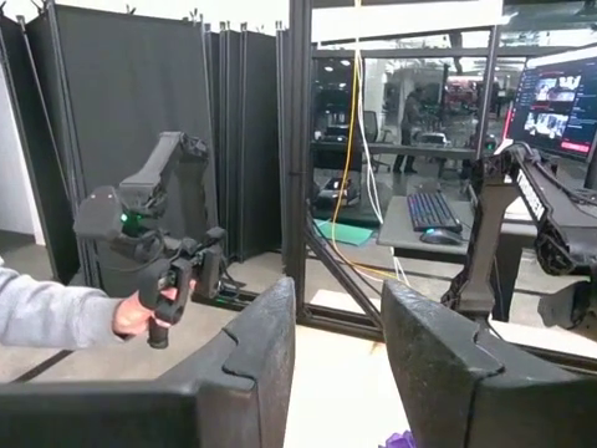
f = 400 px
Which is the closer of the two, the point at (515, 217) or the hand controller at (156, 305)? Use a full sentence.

Of the point at (515, 217) and the hand controller at (156, 305), the shallower in depth is the hand controller at (156, 305).

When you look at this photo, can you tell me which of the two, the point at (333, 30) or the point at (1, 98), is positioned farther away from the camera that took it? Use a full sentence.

Of the pair the point at (333, 30) and the point at (1, 98), the one farther out is the point at (333, 30).

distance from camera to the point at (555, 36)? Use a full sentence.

In this image, the depth of the point at (555, 36) is roughly 10.5 feet.

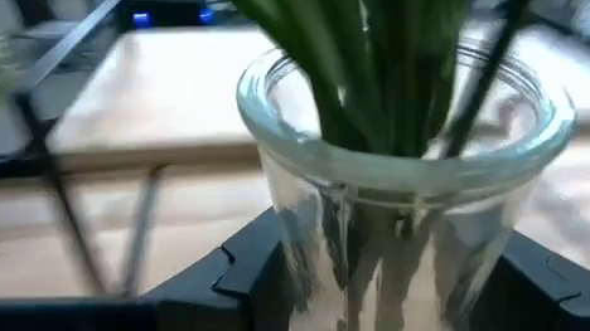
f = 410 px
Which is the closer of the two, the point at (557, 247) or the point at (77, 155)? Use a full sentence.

Of the point at (557, 247) and the point at (77, 155), the shallower in depth is the point at (77, 155).

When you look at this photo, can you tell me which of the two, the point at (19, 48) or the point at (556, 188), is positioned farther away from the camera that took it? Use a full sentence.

Of the pair the point at (19, 48) and the point at (556, 188), the one farther out is the point at (19, 48).

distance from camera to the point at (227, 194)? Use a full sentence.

In this image, the depth of the point at (227, 194) is roughly 1.4 feet.

